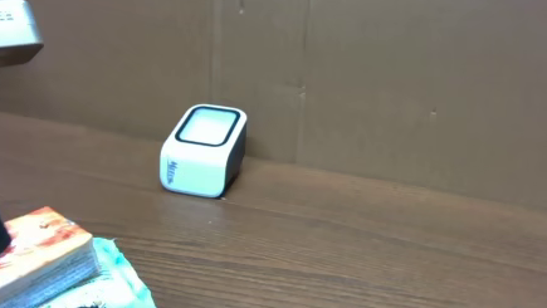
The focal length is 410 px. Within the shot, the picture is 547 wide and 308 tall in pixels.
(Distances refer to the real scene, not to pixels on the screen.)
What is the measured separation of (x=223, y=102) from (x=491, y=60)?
0.39 meters

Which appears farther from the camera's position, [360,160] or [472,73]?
[360,160]

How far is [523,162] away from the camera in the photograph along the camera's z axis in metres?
0.54

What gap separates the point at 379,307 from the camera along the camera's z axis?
0.36m

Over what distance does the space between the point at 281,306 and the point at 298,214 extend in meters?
0.16

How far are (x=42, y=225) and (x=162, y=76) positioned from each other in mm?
493

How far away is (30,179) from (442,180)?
57.0cm

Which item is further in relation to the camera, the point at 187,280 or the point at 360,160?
the point at 360,160

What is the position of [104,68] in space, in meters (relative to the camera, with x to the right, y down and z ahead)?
(-0.280, -0.142, 0.714)

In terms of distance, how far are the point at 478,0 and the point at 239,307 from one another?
45.7 cm

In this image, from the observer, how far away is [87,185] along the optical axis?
0.55 metres

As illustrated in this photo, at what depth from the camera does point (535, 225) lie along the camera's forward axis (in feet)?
1.67

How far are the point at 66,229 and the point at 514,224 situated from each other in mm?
519

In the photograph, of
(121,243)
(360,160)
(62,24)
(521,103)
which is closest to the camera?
(121,243)

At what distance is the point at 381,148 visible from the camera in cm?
60.2

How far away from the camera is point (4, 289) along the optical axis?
18.8 cm

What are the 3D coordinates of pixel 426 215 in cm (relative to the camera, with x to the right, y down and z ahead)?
(20.4, 8.1, 52.2)

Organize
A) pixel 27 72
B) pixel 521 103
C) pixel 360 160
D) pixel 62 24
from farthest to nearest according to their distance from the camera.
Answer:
pixel 27 72
pixel 62 24
pixel 360 160
pixel 521 103

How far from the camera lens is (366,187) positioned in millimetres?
591

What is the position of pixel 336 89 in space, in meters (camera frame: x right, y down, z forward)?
(0.093, -0.092, 0.595)

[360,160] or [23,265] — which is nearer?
[23,265]

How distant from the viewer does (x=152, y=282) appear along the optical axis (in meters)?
0.38

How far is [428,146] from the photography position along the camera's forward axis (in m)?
0.58
